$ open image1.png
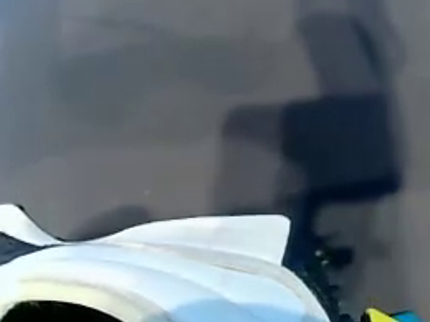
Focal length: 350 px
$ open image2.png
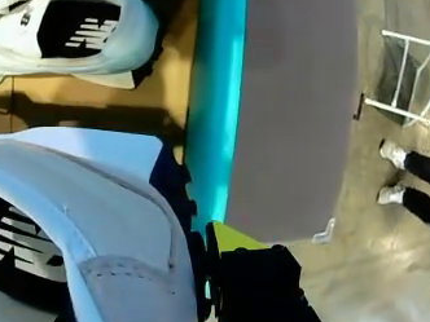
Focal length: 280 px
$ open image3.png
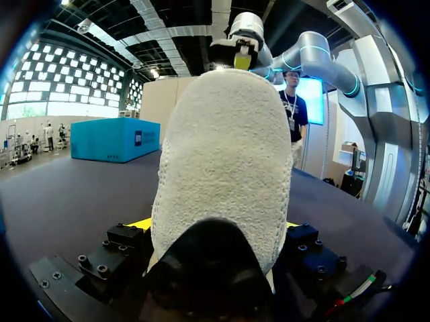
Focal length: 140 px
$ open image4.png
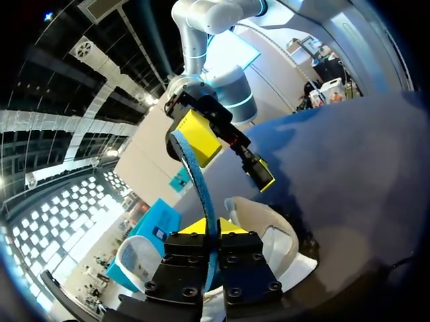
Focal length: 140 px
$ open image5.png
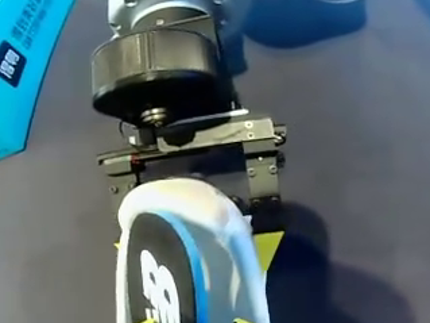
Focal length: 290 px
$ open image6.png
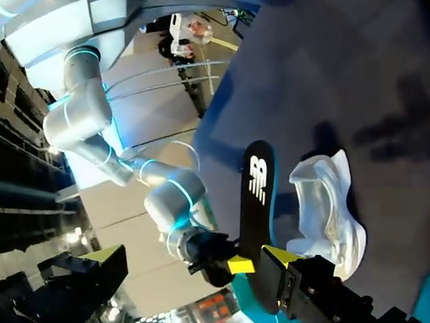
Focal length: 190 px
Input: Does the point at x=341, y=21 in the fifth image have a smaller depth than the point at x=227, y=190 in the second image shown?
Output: No
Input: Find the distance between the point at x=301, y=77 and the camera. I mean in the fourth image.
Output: 192.8 centimeters
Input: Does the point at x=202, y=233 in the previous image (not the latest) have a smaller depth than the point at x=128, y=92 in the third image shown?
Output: Yes
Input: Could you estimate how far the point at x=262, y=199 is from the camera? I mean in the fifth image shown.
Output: 17.8 centimeters
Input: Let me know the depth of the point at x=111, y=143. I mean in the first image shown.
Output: 38.9 centimeters
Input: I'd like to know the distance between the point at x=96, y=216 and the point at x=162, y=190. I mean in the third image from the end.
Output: 552.8 centimeters
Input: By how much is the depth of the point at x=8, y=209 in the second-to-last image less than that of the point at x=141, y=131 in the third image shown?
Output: 18.0 centimeters
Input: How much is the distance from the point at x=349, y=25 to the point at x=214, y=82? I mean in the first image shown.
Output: 16.1 centimeters
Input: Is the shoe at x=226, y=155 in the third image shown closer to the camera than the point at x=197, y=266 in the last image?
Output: Yes
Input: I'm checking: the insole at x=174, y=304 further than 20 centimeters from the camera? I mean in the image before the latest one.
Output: No
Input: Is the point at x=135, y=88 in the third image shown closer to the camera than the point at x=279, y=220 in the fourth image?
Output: No
